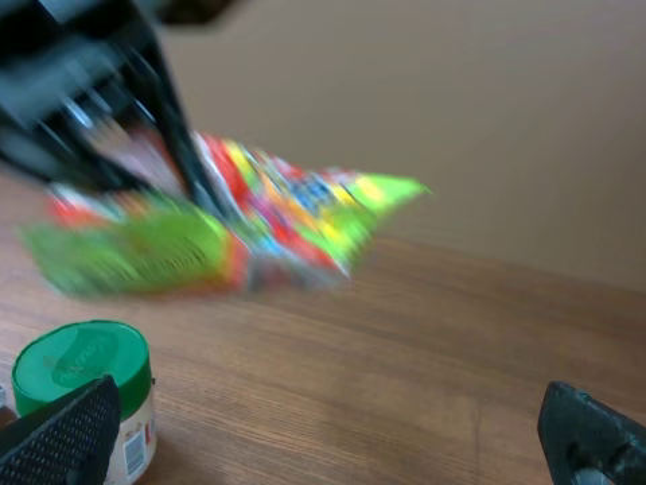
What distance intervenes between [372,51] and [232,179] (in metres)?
0.420

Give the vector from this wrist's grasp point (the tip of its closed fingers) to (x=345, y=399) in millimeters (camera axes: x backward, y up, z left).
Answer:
(-252, -90, -17)

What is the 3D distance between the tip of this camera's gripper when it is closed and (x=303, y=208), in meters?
0.112

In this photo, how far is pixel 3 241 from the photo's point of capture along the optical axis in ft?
1.601

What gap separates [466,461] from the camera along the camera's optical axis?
30.9cm

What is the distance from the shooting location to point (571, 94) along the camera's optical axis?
1.675 feet

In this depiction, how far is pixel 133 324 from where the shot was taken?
0.393m

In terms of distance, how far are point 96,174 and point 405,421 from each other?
28.2 centimetres

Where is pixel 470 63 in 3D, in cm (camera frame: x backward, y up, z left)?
(-52.3, 21.6, -17.8)

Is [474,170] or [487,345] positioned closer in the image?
[487,345]

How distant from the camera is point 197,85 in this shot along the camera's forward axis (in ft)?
2.008

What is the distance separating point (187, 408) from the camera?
0.318 meters

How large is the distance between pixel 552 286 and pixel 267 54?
0.484 meters

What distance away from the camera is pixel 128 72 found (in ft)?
0.524

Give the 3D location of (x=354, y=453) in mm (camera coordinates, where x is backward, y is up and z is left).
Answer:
(-302, -146, -22)

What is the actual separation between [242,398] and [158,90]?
24.3 cm

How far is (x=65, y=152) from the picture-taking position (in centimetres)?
14.4

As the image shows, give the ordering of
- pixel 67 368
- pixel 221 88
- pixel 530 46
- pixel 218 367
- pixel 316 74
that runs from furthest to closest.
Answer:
pixel 221 88 > pixel 316 74 > pixel 530 46 > pixel 218 367 > pixel 67 368

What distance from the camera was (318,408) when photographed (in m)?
0.334

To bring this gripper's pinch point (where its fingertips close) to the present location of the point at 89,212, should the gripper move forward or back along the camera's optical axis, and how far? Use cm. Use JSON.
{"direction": "forward", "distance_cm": 6.4}

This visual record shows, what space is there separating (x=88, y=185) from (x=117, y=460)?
6.46 inches

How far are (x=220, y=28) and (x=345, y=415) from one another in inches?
19.72

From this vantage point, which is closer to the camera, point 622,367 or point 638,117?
point 622,367

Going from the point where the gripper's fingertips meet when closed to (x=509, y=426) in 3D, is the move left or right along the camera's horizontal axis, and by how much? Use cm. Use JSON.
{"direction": "right", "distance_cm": 14.7}

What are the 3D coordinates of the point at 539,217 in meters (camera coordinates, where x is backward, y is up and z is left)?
(-0.580, 0.033, -0.290)

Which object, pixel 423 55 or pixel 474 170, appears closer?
pixel 423 55

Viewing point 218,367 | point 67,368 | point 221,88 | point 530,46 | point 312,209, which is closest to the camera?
point 312,209
